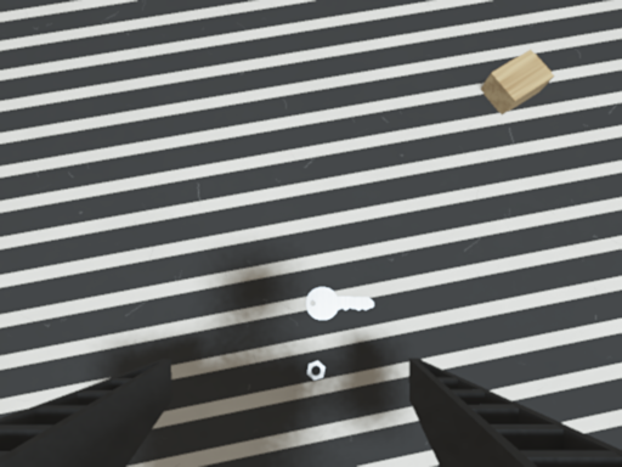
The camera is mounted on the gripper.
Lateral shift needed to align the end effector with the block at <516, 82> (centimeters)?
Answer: right: 14.8 centimeters
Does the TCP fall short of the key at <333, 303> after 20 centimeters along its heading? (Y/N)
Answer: N
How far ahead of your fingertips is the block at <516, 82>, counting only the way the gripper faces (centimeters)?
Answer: about 12.0 centimeters
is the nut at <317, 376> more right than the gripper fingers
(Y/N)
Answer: Y
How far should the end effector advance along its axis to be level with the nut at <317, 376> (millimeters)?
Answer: about 87 millimeters
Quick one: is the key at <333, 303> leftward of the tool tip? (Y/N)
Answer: N
